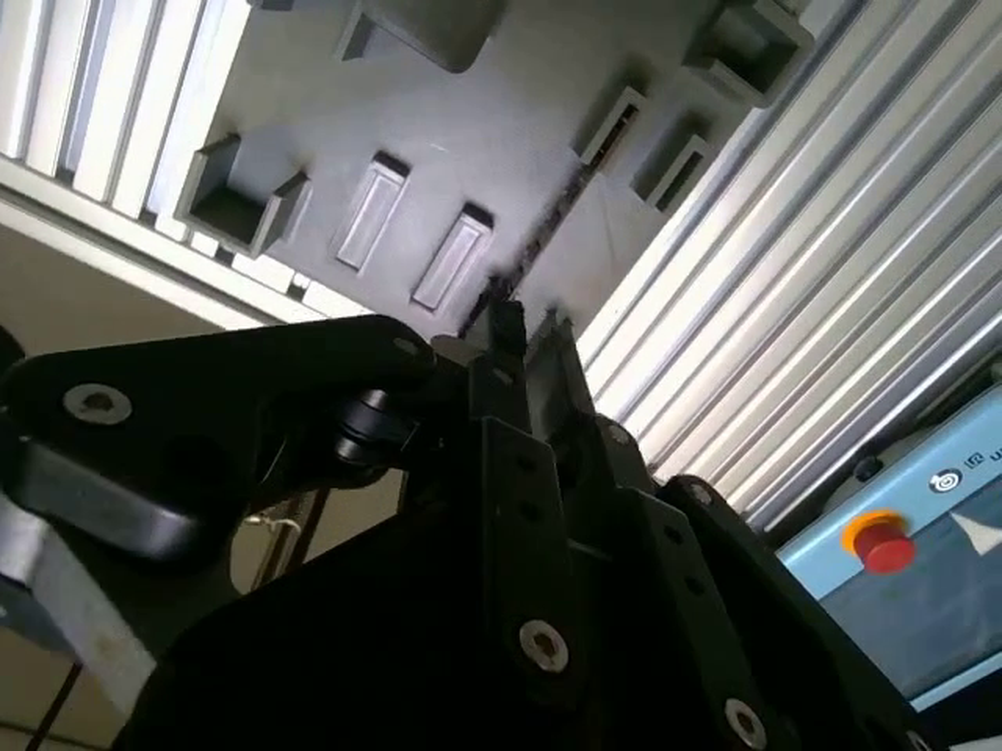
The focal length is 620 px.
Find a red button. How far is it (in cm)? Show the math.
Position in the image: (885, 551)
Endpoints: (872, 525), (898, 570)
Size in the image = sqrt((898 - 872)**2 + (570 - 525)**2) = 52 px
Physical size ~ 3.0 cm
Depth = focal length * physical size / size in the image = 620 * 3.0 / 52 = 35.8 cm
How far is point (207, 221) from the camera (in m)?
0.269
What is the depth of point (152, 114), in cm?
28.5
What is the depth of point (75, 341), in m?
0.347
